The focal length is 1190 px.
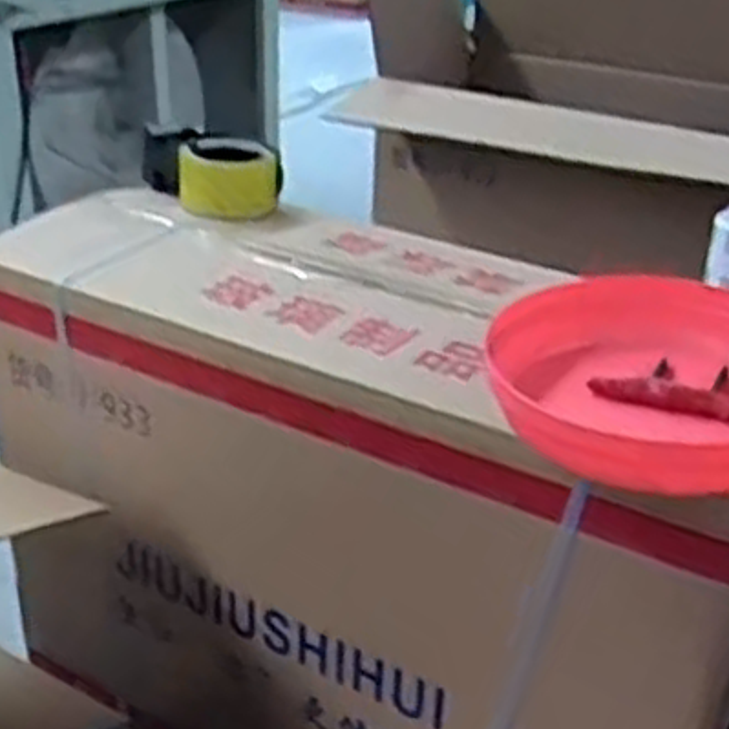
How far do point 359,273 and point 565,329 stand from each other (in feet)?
0.840

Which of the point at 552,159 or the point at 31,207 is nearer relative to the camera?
the point at 552,159

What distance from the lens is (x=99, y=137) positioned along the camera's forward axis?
242.5cm

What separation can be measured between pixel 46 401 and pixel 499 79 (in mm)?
1341

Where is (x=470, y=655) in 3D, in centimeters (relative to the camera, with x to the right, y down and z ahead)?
(8.1, 22.3, 89.6)

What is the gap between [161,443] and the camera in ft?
3.324

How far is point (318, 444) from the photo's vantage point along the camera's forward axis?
0.915 meters

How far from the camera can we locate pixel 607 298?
2.816ft

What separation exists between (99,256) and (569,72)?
1247mm

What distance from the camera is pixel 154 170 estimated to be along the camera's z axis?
126.0cm

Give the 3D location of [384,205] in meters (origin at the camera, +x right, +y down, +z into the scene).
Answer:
(0.033, -0.257, 1.960)

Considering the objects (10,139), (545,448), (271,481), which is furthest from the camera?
(10,139)

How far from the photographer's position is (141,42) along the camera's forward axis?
243.7 centimetres

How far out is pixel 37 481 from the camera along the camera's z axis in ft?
3.558

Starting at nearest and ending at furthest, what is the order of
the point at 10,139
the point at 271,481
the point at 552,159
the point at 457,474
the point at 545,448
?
the point at 545,448 < the point at 457,474 < the point at 271,481 < the point at 552,159 < the point at 10,139

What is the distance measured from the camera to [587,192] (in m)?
1.638

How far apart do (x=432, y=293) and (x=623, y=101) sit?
1.181 m

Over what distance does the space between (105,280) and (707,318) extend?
0.503 meters

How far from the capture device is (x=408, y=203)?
189.5 cm

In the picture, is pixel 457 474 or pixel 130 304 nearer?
pixel 457 474

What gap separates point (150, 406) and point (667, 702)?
1.582ft

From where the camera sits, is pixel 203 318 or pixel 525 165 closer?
pixel 203 318

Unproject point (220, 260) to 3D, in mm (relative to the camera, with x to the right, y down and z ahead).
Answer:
(-133, -95, 1100)
